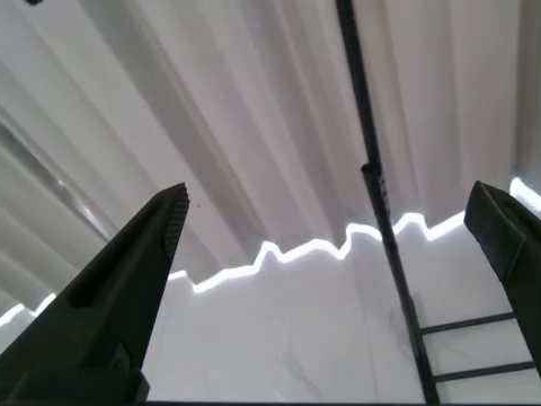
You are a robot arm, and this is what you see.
Query: Find which of the surface at (253,247) and the surface at (278,150) lies farther from the camera.
Result: the surface at (253,247)
Query: camera to the surface at (17,115) distance pls
Use cm. A rough figure will do.
Result: approx. 112 cm
Query: How far is the surface at (259,177) from me, looking through this camera (cm)? A rough figure will do.
Result: approx. 129 cm
